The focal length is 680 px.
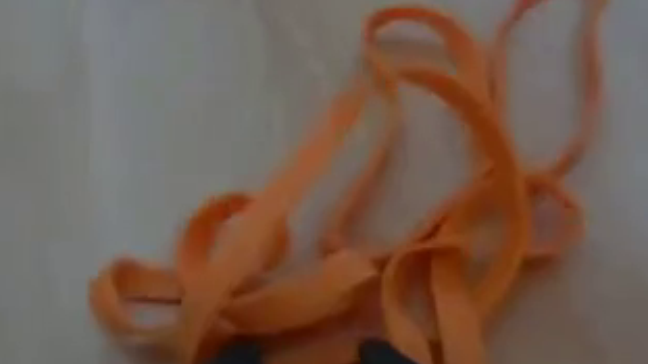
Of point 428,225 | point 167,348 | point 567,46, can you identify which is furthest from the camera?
point 567,46

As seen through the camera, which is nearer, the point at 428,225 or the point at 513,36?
the point at 428,225

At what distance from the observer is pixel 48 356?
10.7 cm

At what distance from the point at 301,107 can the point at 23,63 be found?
0.065m

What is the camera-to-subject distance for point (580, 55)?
6.82 inches

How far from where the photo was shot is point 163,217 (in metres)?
0.130

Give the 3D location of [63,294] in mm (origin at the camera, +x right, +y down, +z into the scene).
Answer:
(-47, 20, 116)

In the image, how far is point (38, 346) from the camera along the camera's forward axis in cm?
10.8

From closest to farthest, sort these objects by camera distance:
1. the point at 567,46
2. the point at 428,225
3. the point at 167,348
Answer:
the point at 167,348 → the point at 428,225 → the point at 567,46

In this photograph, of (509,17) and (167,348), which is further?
(509,17)

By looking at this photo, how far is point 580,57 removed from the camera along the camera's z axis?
17.3 centimetres

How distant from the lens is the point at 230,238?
12.3cm

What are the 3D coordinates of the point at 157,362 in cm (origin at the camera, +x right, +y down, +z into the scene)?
(-2.8, 3.0, 10.9)

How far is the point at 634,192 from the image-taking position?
14.5 centimetres

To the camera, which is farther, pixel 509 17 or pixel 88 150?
pixel 509 17

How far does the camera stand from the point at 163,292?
0.116 m

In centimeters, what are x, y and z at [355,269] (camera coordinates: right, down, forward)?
(0.5, 1.6, 12.0)

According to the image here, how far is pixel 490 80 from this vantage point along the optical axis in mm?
163

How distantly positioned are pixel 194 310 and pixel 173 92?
5.9 cm

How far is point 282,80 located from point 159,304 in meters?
0.063

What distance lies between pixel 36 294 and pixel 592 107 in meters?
0.123

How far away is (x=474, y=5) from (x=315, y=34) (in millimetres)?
43

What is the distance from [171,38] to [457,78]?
6.7 cm
